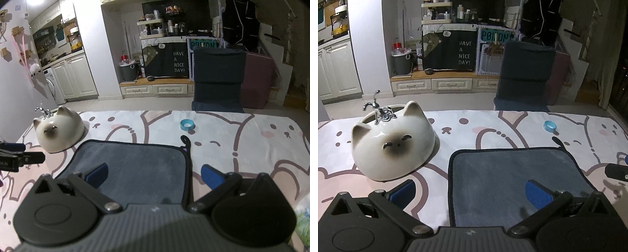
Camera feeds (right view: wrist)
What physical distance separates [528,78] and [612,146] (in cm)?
77.8

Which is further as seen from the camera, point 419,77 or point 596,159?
point 419,77

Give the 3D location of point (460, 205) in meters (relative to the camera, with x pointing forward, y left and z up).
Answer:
(0.247, 0.020, -0.128)

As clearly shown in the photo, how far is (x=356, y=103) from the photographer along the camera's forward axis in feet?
5.96

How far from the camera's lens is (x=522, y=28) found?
1.54 meters

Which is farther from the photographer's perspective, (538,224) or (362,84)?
(362,84)

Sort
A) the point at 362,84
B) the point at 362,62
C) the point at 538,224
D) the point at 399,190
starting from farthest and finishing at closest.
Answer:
the point at 362,84 → the point at 362,62 → the point at 399,190 → the point at 538,224

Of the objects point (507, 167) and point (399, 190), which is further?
point (507, 167)

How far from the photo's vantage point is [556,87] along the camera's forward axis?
1.86m

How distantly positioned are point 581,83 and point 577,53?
512 mm

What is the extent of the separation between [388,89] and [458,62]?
92.9cm

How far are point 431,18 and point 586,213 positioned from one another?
6.543 ft

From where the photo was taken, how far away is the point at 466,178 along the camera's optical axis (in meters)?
0.29

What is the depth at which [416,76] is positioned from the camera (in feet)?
6.08

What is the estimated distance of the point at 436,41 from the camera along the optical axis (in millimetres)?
1698

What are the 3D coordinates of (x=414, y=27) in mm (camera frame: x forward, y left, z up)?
(1842, 758, 1331)

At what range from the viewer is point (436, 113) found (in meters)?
0.46

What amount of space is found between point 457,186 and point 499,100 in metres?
0.96

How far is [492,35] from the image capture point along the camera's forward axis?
1.64 m

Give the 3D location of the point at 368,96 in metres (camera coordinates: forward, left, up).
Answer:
(1.865, 1.371, 0.426)

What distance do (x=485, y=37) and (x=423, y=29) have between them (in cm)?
68.7

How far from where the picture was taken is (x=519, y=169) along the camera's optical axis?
0.32m

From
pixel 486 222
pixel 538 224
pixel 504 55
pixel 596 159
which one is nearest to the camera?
pixel 538 224
